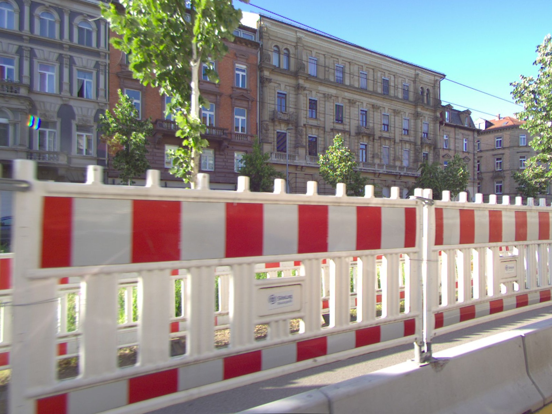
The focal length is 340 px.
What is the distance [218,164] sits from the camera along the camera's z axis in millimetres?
29632

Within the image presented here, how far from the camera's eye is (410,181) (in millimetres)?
40493

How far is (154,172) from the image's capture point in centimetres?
2714

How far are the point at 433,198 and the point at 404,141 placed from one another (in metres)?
8.88

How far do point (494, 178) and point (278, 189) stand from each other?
44096 mm

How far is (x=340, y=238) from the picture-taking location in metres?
1.85

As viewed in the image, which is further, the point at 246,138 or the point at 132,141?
the point at 246,138

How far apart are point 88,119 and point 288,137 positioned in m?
16.6

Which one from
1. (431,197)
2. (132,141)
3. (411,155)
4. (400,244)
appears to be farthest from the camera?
(411,155)

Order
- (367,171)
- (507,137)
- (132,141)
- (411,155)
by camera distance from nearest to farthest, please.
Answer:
1. (132,141)
2. (367,171)
3. (411,155)
4. (507,137)

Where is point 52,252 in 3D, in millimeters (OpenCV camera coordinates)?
(-1867, 366, 2945)

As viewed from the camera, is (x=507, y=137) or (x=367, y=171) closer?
(x=367, y=171)

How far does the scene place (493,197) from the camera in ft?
184

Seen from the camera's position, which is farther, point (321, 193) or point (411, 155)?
point (411, 155)

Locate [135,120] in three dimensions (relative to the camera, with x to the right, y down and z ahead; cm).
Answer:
(-530, -314, 1323)

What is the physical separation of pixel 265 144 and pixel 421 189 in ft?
55.3

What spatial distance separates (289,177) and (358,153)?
11767mm

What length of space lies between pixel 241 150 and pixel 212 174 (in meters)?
3.60

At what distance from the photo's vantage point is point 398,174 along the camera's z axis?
3912 cm

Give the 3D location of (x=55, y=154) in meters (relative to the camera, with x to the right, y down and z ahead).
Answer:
(-14.72, -3.38, 23.49)

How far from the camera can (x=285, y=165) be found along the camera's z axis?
2828cm

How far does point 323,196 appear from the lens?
3451 centimetres

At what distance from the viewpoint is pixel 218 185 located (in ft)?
97.2
